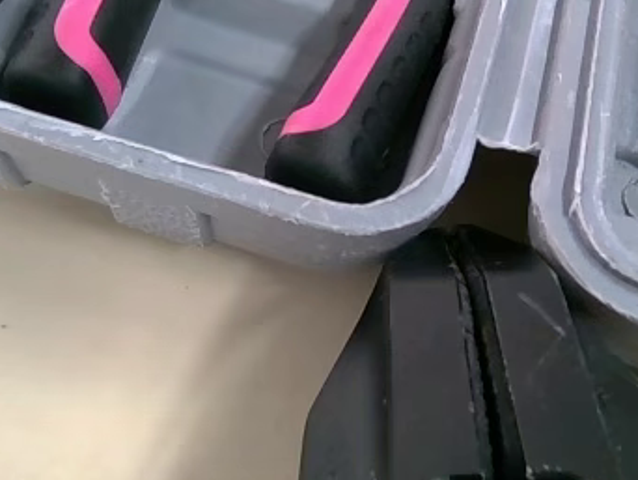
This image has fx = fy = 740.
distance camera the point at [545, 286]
It's roughly 0.074 metres from the lens.

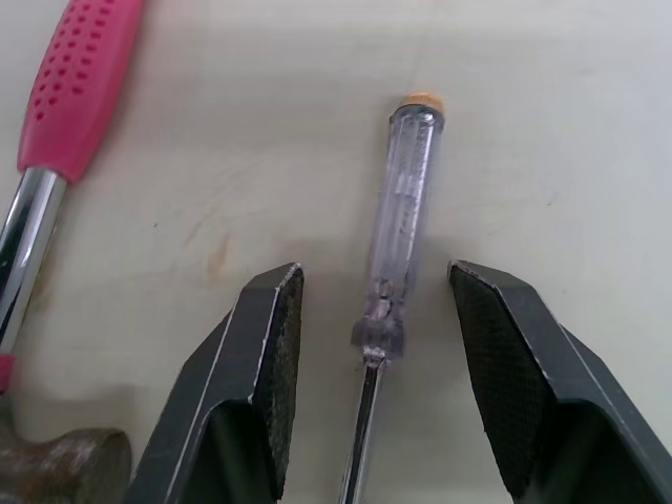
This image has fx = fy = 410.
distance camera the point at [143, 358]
It's roughly 0.097 metres from the lens.

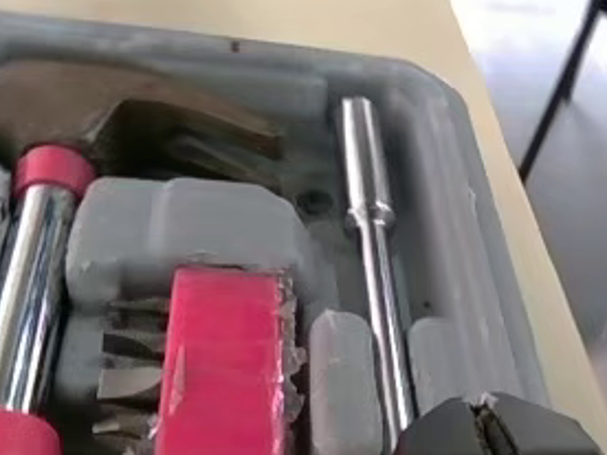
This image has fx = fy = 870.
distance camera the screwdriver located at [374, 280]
It's roughly 0.138 metres from the lens.

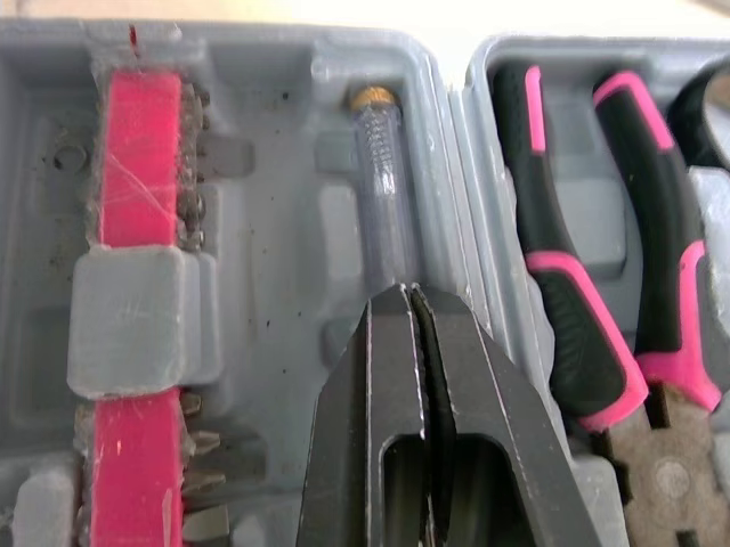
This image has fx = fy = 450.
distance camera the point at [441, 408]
It's roughly 0.061 metres from the lens.

